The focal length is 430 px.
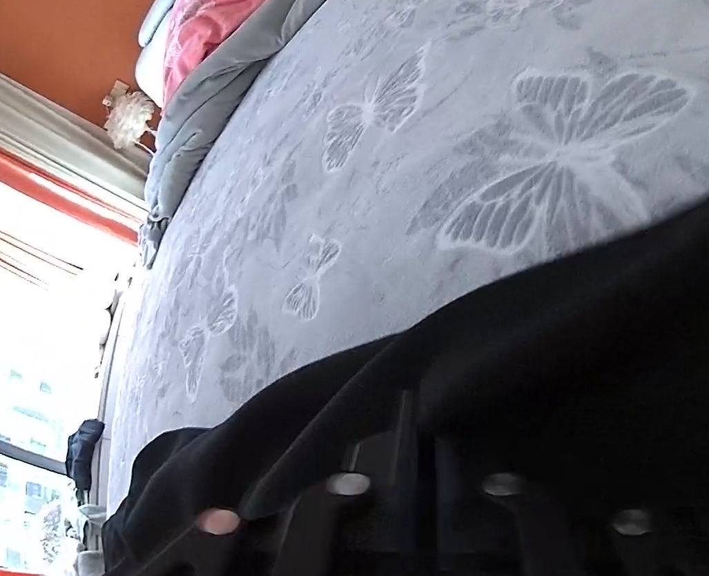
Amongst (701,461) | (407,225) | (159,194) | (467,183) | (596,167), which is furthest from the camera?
(159,194)

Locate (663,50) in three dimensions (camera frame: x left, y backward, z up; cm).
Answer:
(-14.1, -13.8, 11.6)

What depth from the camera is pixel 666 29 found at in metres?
0.139

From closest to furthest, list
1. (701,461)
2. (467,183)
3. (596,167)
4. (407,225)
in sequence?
(701,461) < (596,167) < (467,183) < (407,225)

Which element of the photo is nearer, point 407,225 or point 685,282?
point 685,282

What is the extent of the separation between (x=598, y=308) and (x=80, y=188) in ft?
6.971

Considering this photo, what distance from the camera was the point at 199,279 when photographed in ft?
1.787

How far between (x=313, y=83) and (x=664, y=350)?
52.9cm

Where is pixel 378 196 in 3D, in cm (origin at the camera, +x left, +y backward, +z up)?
(-1.5, -27.1, 5.9)

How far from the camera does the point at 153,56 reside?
1.470 m

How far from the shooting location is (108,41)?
1.599m

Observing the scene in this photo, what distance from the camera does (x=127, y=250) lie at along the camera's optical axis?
1.901 m

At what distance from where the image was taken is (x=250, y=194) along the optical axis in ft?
1.669

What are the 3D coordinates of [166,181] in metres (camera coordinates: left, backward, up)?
(0.473, -0.959, 0.257)

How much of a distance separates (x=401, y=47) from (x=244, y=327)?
0.957 feet

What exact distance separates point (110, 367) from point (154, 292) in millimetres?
1095

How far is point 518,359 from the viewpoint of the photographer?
11.8 centimetres

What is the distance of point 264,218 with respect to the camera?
0.429 m

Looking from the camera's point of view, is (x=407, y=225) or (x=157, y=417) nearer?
(x=407, y=225)

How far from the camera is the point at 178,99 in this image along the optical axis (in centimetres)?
91.6

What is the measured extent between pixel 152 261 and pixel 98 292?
4.266ft

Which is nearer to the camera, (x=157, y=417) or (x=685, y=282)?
(x=685, y=282)

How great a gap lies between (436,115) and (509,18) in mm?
96
